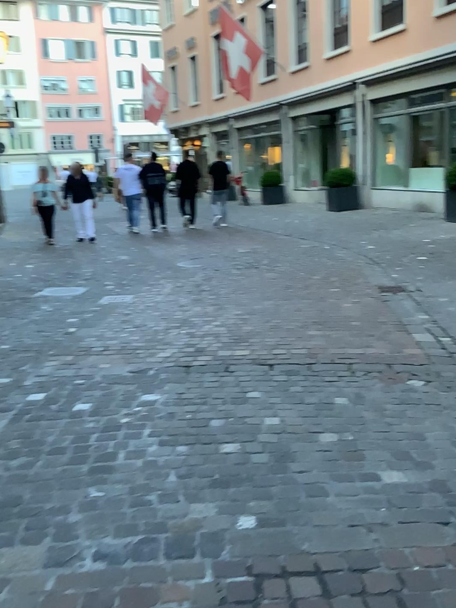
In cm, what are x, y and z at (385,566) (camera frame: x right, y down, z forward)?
(48, 81, 212)

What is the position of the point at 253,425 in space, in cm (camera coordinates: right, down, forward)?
(12, 58, 328)

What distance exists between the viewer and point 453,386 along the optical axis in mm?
3721

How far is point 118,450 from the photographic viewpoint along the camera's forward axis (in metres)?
3.05

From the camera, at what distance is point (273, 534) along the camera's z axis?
2322 mm

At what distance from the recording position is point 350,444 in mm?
3024

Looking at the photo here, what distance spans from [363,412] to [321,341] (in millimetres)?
1355

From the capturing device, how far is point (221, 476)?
9.06ft

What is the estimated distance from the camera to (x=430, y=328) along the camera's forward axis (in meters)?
4.95

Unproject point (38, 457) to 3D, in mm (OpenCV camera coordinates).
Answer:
(-847, 687, 3021)

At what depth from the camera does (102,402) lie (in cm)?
368

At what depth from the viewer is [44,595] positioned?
2031 mm

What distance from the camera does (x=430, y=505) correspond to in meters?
2.49

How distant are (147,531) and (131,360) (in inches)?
84.3
